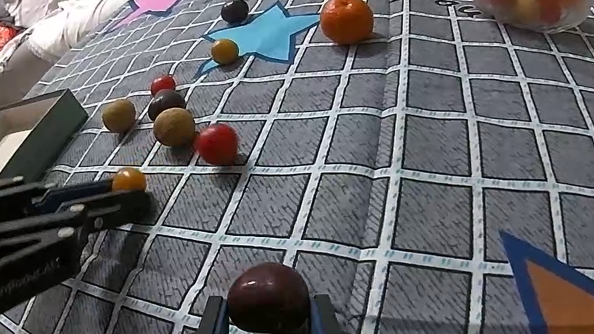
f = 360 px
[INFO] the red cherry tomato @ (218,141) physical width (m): 0.023
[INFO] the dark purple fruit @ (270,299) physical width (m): 0.027
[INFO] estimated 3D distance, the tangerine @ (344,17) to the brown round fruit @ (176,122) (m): 0.136
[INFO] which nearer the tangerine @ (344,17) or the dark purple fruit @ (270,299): dark purple fruit
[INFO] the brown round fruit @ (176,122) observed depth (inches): 8.3
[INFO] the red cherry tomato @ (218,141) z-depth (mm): 184
